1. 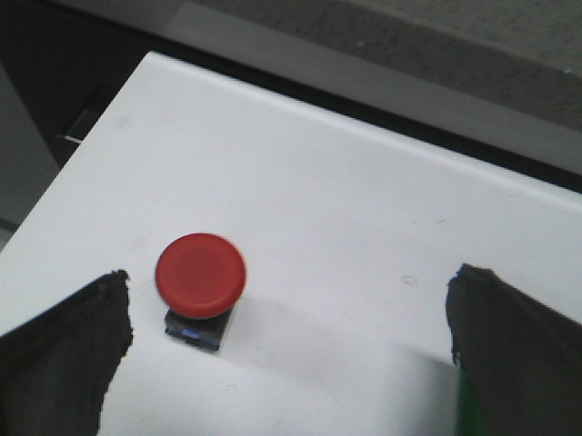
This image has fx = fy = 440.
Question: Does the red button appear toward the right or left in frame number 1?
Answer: left

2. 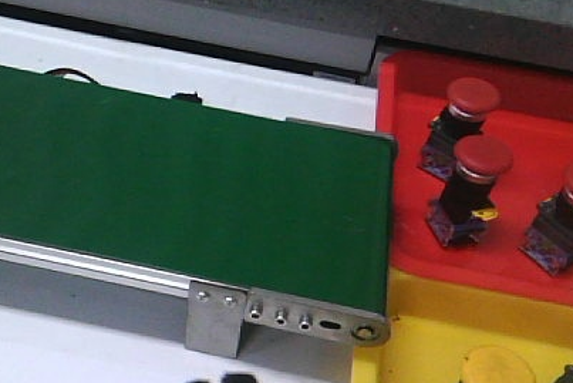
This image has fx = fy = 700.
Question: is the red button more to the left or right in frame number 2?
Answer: right

